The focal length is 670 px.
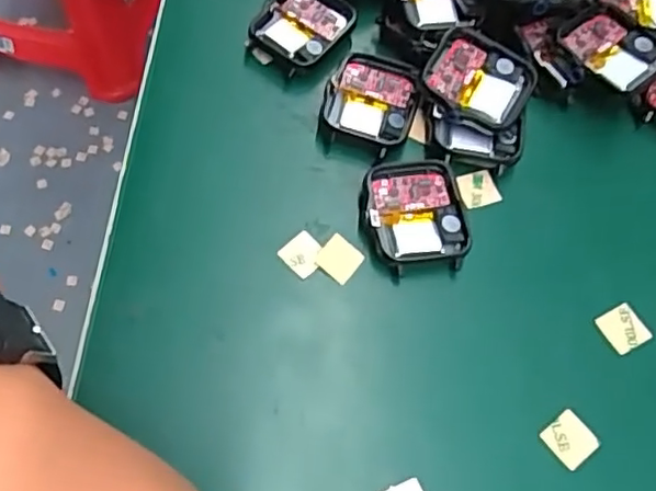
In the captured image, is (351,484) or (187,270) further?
(187,270)

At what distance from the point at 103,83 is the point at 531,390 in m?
0.98

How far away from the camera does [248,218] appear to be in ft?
0.89

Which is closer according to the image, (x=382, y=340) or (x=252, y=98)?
(x=382, y=340)

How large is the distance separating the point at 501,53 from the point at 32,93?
0.98 metres

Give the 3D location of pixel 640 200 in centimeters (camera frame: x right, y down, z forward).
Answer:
(12.7, -1.9, 29.3)

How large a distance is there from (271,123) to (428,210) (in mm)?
77

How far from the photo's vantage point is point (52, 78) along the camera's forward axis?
1.07 meters

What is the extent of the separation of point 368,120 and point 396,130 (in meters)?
0.01

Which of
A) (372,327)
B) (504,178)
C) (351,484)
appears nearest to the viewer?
(351,484)

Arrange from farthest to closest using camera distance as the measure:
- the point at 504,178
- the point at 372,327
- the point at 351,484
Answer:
the point at 504,178, the point at 372,327, the point at 351,484

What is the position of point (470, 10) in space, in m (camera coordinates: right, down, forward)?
(0.062, -0.105, 0.304)

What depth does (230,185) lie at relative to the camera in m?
0.27

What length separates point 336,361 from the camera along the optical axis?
25.1 cm

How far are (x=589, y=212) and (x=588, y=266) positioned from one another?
0.97 inches

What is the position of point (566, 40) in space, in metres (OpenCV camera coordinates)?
(0.102, -0.090, 0.301)

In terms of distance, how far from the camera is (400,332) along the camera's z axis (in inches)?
10.22

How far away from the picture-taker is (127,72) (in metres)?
1.06

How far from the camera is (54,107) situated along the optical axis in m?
1.07

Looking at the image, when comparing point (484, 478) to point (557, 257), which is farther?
point (557, 257)

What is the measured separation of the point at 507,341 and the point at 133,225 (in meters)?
0.15

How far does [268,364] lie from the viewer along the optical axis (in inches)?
9.79

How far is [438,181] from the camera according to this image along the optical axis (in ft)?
0.91
